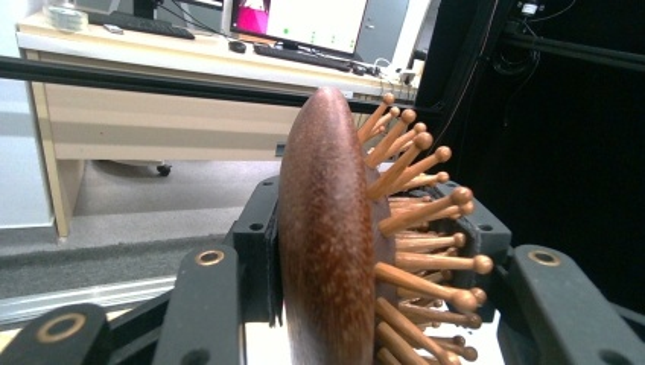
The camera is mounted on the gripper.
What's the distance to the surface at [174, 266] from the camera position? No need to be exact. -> I'd say 125cm.
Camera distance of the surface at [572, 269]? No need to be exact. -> Its depth is about 7cm.
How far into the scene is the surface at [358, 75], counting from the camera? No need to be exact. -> Approximately 149cm.
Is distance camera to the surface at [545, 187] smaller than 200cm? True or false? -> True.
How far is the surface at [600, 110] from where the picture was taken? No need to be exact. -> About 100cm.
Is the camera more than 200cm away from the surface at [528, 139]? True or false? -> False.
